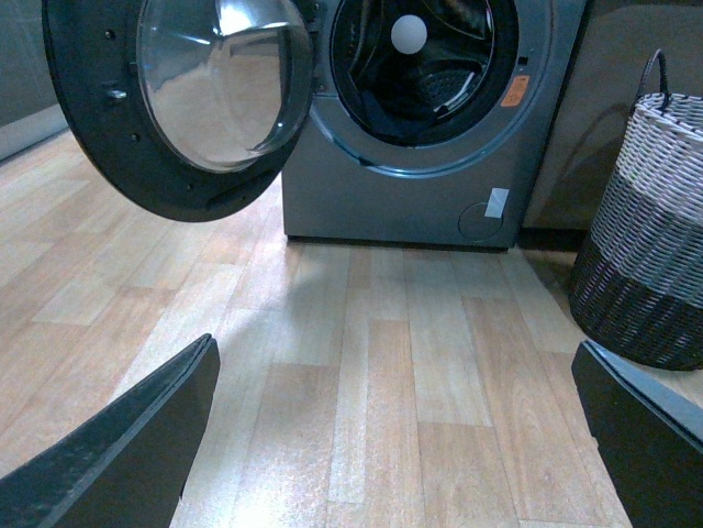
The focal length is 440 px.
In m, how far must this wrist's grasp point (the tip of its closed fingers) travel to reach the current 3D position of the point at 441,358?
0.78

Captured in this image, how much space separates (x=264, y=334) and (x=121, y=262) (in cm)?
45.0

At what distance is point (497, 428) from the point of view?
2.364 feet

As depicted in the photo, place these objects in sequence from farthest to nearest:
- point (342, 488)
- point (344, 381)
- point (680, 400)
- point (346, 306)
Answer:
point (346, 306) > point (344, 381) > point (342, 488) > point (680, 400)

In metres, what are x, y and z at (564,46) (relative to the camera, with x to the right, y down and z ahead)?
(0.421, -0.442, 0.859)

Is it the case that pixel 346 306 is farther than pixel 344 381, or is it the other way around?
pixel 346 306

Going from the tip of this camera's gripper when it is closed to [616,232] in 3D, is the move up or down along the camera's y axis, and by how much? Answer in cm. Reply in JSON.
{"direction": "up", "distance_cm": 9.2}

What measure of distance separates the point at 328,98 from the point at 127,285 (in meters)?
0.61

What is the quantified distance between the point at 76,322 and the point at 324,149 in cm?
62.9

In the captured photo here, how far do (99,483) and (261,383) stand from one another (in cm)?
74.5

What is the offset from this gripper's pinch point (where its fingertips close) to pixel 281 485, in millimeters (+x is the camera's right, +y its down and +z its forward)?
(-109, 287, 519)

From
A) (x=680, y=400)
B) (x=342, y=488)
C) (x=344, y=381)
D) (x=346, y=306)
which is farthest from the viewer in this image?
(x=346, y=306)

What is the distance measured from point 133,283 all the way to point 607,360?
1.06 meters

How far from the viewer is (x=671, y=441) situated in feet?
0.24

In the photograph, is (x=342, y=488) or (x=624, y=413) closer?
(x=624, y=413)

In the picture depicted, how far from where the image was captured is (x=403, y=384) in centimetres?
79.5

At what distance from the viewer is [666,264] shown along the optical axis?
2.514 ft

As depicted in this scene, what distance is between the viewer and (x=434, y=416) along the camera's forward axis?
2.416 feet

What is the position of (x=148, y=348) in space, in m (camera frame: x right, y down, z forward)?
(-0.384, 0.147, 0.829)

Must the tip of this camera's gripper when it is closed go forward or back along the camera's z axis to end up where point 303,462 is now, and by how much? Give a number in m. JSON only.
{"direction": "forward", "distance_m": 0.552}

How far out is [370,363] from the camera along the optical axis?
832 millimetres

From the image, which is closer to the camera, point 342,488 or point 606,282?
point 342,488

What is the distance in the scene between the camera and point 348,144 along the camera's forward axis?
3.195ft

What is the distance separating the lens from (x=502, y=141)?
973 millimetres

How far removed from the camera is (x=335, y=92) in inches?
35.83

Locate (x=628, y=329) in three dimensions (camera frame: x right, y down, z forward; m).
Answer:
(0.552, 0.117, 0.864)

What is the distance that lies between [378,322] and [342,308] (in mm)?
89
